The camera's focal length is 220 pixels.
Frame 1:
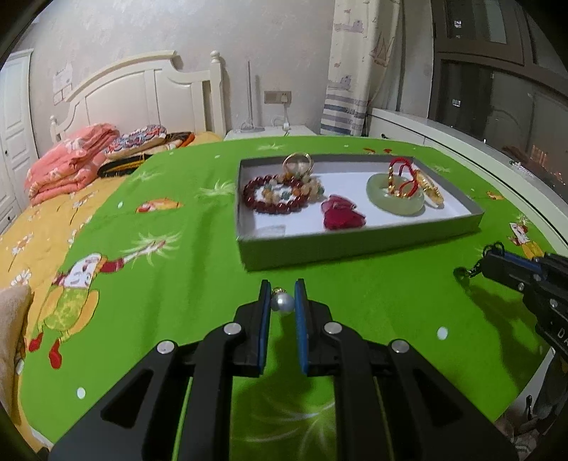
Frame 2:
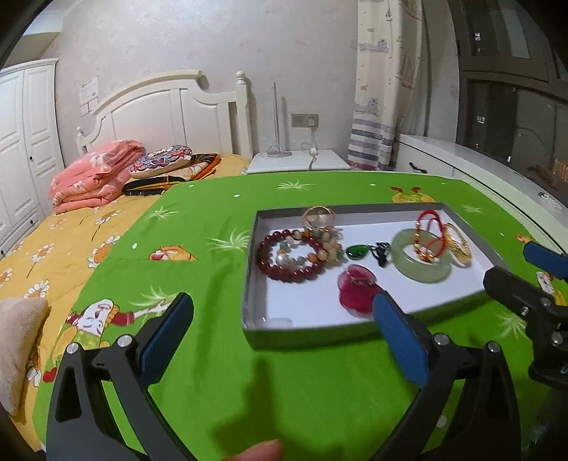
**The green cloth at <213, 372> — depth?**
13.7 centimeters

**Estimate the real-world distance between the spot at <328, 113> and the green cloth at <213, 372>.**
146.1 centimeters

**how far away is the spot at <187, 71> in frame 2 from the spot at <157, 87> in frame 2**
24.3 centimeters

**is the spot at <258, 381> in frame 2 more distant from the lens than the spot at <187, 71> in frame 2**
no

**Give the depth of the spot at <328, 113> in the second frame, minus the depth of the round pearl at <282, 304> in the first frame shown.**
113.2 centimeters

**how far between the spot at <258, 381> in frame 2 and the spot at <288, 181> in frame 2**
39.1 centimeters

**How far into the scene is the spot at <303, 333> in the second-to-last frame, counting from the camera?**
8.1 centimeters

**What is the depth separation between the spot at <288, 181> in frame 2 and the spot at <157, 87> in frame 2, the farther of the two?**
58.8 centimeters

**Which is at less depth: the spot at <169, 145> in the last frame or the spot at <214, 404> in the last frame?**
the spot at <214, 404> in the last frame

